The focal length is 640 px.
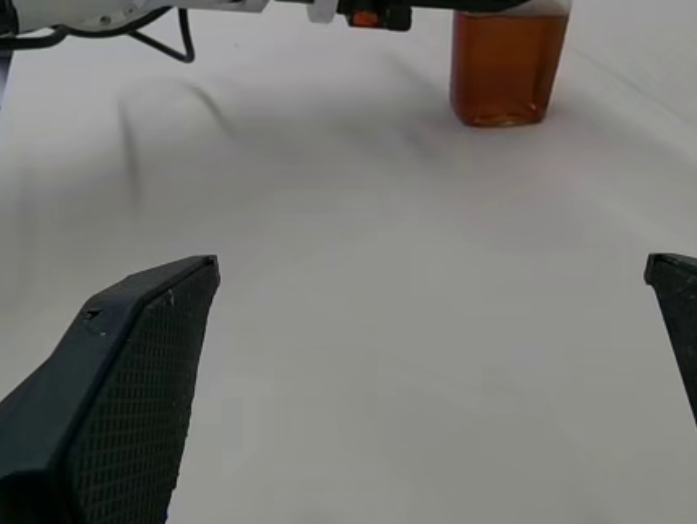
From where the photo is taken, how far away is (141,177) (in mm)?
345

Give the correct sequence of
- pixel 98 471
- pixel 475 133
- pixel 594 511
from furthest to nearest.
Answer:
pixel 475 133 → pixel 594 511 → pixel 98 471

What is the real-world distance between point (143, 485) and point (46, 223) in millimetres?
276

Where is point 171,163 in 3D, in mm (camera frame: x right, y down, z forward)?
(-98, -55, 355)

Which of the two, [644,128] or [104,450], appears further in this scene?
[644,128]

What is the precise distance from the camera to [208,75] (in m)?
0.43

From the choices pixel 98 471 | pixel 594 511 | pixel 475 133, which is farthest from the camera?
pixel 475 133

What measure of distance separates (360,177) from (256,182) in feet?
0.18

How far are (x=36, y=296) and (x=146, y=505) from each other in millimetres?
238

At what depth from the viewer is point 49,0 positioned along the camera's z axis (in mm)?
264

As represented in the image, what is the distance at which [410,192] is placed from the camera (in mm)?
329

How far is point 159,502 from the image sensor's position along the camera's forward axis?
3.14 inches

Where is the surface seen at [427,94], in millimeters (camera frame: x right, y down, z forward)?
(50, -108, 408)

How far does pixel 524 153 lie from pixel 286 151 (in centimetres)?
13.3

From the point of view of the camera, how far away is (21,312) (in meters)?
0.28

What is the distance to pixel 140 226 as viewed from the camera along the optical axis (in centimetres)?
31.7

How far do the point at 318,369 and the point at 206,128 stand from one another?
195mm

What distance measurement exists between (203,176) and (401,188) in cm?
10.6

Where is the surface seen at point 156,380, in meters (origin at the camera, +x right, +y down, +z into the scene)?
(-0.023, 0.014, 0.079)

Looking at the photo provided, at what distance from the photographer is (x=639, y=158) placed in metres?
0.35

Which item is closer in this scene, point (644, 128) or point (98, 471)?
point (98, 471)

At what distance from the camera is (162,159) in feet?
1.17
